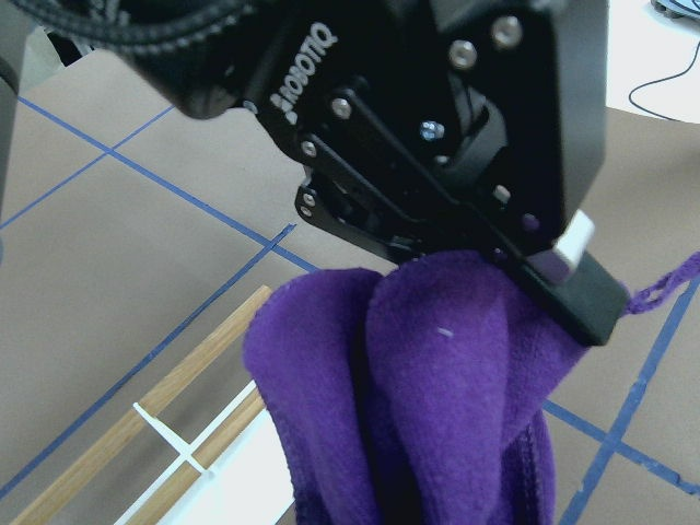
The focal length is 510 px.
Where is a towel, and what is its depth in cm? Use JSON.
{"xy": [405, 382], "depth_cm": 12.2}
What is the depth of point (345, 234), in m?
0.185
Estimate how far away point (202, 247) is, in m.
0.629
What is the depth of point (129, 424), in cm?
33.2
